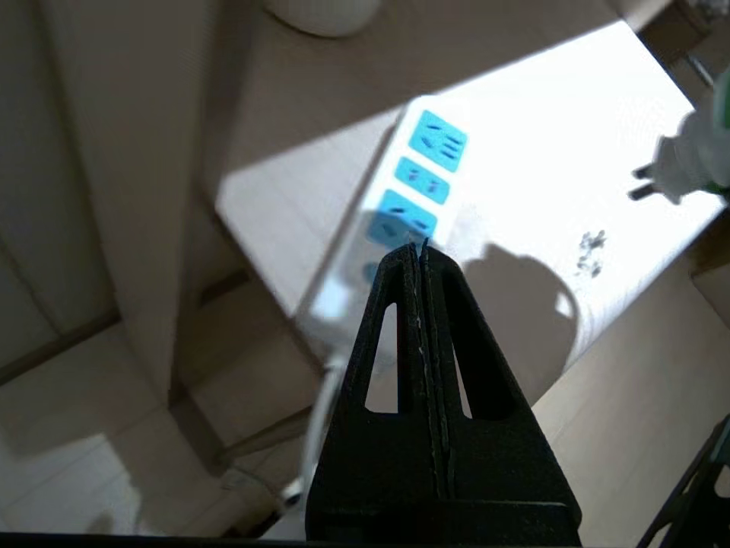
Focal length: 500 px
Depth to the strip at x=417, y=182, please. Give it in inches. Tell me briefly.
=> Approximately 13.7 inches.
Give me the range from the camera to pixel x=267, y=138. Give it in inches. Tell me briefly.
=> Somewhere near 12.5 inches.
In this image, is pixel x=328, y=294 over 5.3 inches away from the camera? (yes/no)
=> Yes
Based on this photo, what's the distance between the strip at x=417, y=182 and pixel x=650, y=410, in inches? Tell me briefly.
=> Best guess: 51.3 inches.
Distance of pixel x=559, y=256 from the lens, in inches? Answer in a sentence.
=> Its depth is about 15.3 inches.
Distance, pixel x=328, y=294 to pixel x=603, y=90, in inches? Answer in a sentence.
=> I get 15.5 inches.
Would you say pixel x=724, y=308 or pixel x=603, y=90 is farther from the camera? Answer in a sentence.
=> Pixel x=724, y=308 is further.
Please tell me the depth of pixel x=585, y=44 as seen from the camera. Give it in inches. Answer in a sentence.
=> The camera is 20.6 inches from pixel x=585, y=44.
